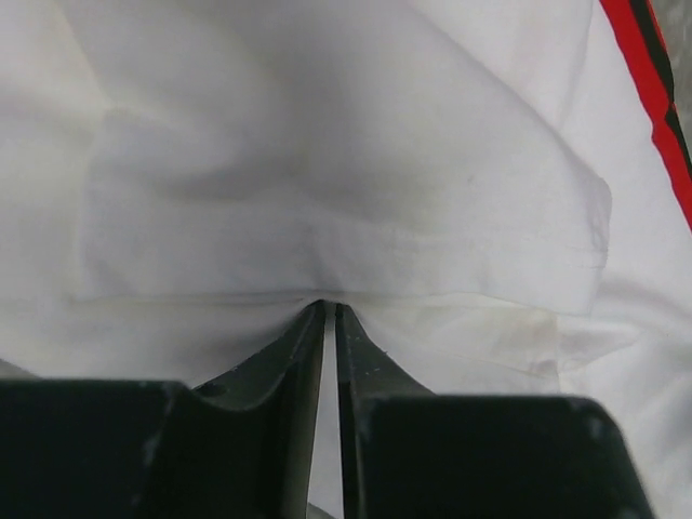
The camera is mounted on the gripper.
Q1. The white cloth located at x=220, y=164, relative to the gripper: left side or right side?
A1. left

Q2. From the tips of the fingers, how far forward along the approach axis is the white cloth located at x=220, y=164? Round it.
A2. 2 centimeters

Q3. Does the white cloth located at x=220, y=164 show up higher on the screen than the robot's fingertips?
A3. yes

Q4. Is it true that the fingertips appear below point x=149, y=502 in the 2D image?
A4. no

